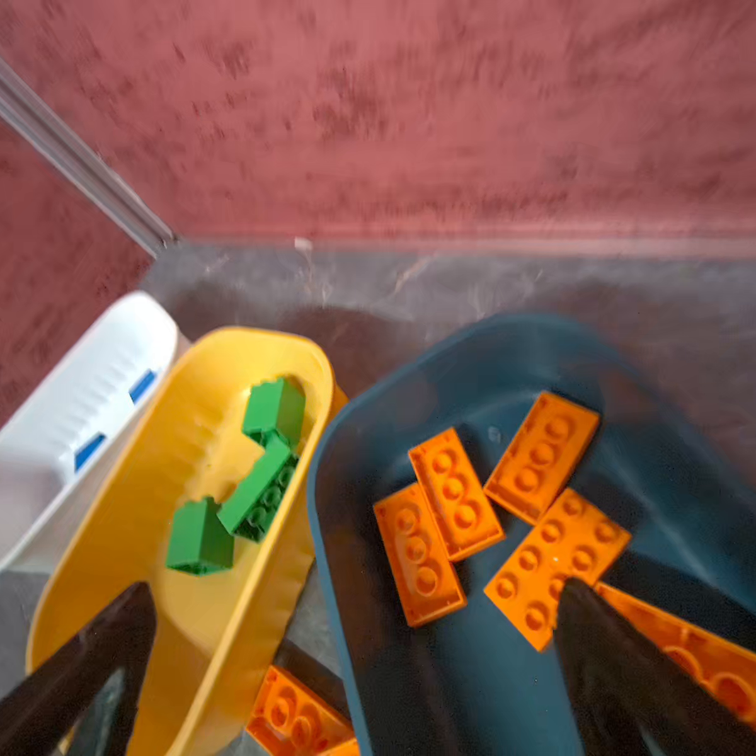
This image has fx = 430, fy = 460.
Input: As seen from the camera, a string stretched from the gripper to the orange brick located at 429,591 would run in which direction, right or left?
Options: right | left
Output: right
Input: Always grabbing the leftmost remaining item in view, which of the green brick located at 202,544 or the orange brick located at 429,591 gets picked second?
Options: the green brick | the orange brick
Output: the orange brick
Input: If I rotate the picture 270 degrees clockwise, is the gripper below or above the green brick located at 202,544?
Options: above | below
Output: above
